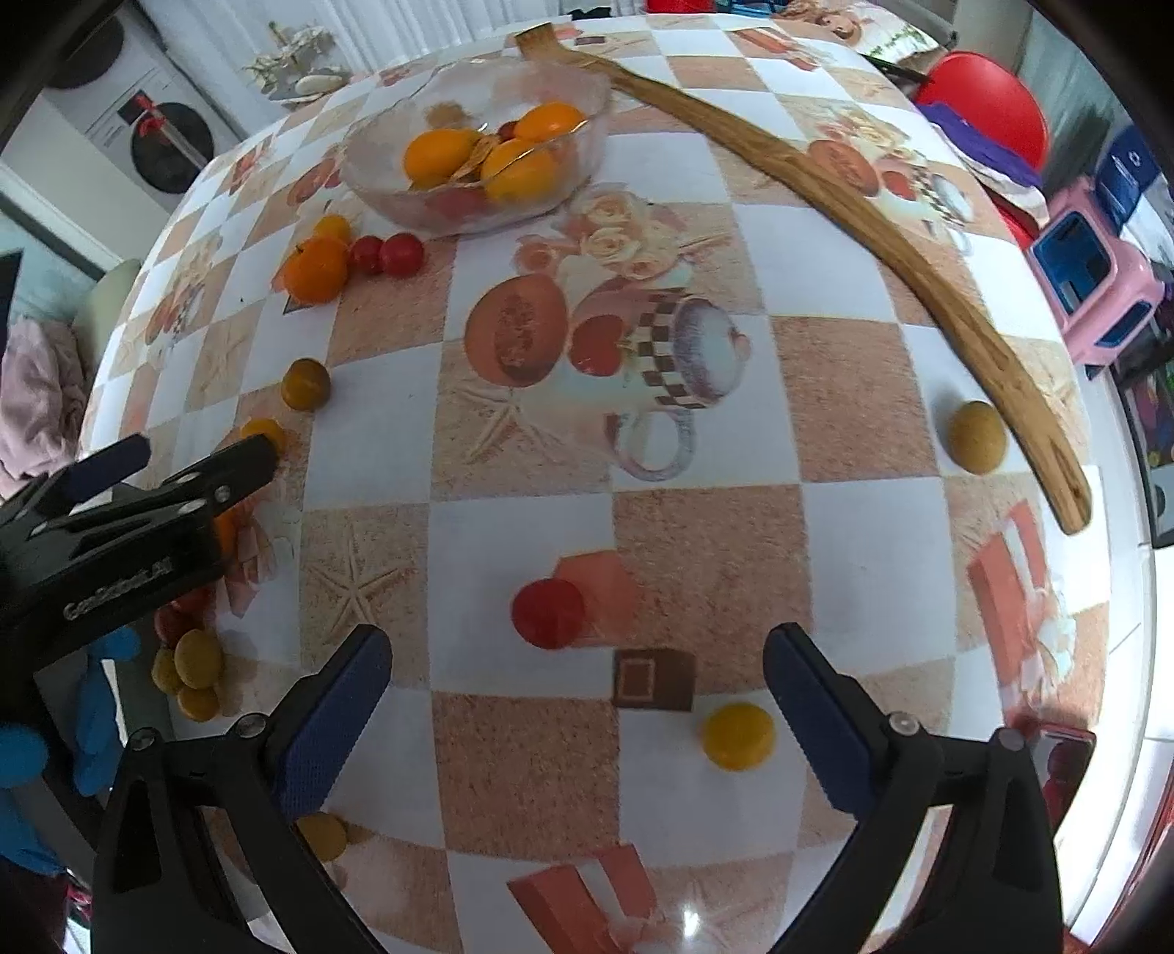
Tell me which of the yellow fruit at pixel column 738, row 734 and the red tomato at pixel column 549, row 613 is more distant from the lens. the red tomato
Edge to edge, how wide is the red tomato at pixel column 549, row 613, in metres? 0.024 metres
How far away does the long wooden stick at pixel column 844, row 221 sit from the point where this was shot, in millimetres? 146 millimetres
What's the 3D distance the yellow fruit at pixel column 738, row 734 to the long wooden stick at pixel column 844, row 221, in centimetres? 20.9 centimetres
